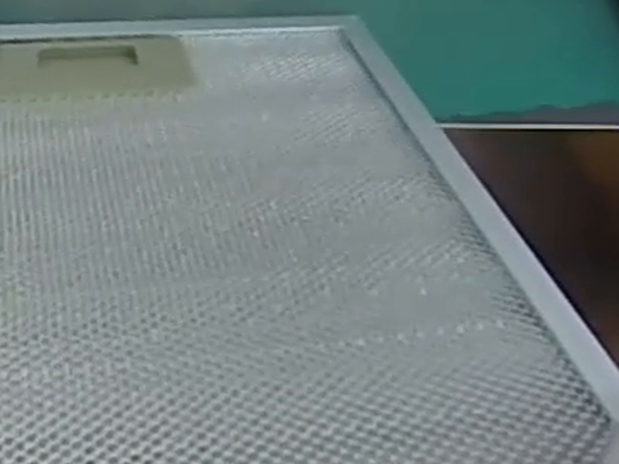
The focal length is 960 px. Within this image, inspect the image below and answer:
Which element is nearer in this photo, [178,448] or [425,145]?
[178,448]

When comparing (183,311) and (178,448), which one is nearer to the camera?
(178,448)

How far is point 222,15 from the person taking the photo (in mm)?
450

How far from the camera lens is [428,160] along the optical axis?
14.56 inches

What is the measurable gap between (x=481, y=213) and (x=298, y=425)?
4.48 inches

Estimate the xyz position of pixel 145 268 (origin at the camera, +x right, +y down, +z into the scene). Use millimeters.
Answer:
(-54, 12, 311)

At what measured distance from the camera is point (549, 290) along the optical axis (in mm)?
315

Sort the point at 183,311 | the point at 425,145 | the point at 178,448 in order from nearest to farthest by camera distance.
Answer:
the point at 178,448, the point at 183,311, the point at 425,145

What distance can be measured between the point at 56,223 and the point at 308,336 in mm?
96

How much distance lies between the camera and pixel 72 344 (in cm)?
28.3

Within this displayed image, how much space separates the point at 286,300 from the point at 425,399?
5.2 centimetres

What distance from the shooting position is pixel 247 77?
0.404 m

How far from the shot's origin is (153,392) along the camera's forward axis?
273 millimetres

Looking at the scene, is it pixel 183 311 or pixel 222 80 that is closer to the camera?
pixel 183 311

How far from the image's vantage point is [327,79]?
0.409m

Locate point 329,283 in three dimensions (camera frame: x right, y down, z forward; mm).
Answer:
(5, 16, 313)

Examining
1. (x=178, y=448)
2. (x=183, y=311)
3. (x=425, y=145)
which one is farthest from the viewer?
(x=425, y=145)

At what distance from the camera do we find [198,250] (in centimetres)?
31.9

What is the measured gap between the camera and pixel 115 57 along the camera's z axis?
15.93 inches

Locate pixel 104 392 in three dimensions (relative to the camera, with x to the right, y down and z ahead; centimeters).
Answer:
(-5.9, 4.6, 27.2)

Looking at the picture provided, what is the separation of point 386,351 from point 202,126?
5.02 inches

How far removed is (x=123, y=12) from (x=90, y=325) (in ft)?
0.656

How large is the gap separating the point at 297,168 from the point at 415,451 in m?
0.126
